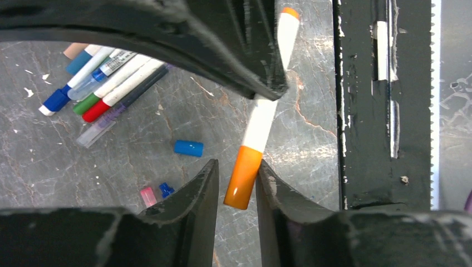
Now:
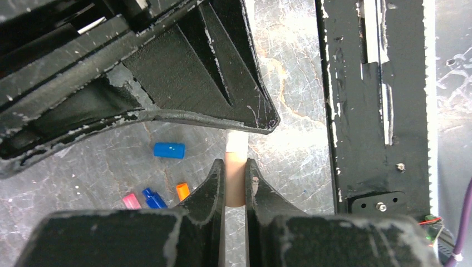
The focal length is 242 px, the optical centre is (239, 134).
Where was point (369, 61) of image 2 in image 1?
[380, 79]
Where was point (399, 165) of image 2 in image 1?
[403, 178]
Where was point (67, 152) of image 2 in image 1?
[92, 143]
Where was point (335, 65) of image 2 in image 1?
[348, 80]
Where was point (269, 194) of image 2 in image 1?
on the gripper
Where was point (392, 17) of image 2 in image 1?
[402, 40]
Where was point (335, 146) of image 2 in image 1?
[344, 156]
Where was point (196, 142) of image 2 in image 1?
[214, 142]
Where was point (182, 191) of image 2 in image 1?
hidden
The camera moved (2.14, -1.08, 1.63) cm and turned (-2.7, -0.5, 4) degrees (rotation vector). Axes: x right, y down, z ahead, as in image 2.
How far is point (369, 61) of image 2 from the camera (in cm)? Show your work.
In image 1: (380, 79)
Lens distortion: small
Without the rotation = (380, 79) rotated by (2.7, 0.5, -4) degrees = (380, 57)
Disparity in x = 380 − 369 = 11 px
Pixels from centre = 380 − 239 = 141 px
Depth = (focal length × move right − pixels from centre × move ahead) ÷ disparity = (242 × 2.14 − 141 × 1.63) ÷ 11 = (517.88 − 229.83) ÷ 11 = 288.05 ÷ 11 = 26.2 cm
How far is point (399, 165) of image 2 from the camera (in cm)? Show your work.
In image 1: (403, 178)
Lens distortion: small
Without the rotation = (403, 178) rotated by (2.7, 0.5, -4) degrees = (407, 155)
Disparity in y = 155 − 165 = -10 px
Pixels from centre = 155 − 134 = 21 px
Depth = (focal length × move down − pixels from centre × move ahead) ÷ disparity = (242 × (-1.08) − 21 × 1.63) ÷ (-10) = (-261.36 − 34.23) ÷ (-10) = -295.59 ÷ (-10) = 29.6 cm
